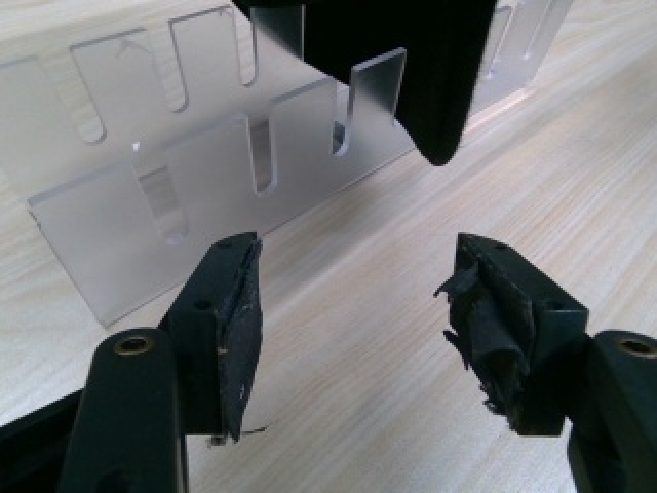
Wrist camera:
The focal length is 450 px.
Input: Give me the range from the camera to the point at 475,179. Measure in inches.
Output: I'd say 9.6 in.
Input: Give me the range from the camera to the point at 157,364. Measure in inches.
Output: I'd say 2.6 in.
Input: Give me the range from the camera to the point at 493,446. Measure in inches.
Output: I'd say 6.1 in.
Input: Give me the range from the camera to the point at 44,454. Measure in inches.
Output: I'd say 2.5 in.
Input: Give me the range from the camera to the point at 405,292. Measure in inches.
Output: I'd say 7.6 in.
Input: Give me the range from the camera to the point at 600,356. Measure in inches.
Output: I'd say 2.7 in.
